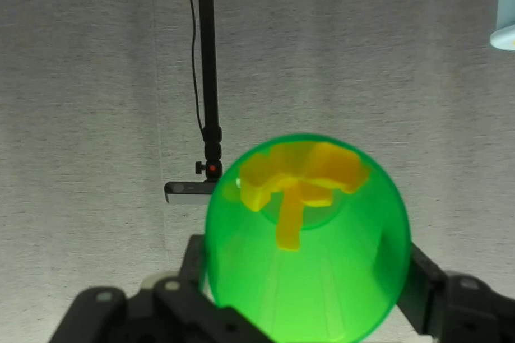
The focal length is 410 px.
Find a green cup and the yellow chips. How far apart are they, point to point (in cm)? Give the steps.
Green cup: pixel (313, 288), depth ≈ 16.8 cm
Yellow chips: pixel (302, 170), depth ≈ 16.1 cm
Offset across the image ≈ 4.8 cm
Depth offset = 16.8 - 16.1 = 0.7 cm
Total distance = sqrt(offset across the image^2 + depth offset^2) = sqrt(4.8^2 + 0.7^2) = 4.9 cm
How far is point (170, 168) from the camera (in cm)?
101.4
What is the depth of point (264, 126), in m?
1.023
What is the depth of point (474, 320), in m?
0.095
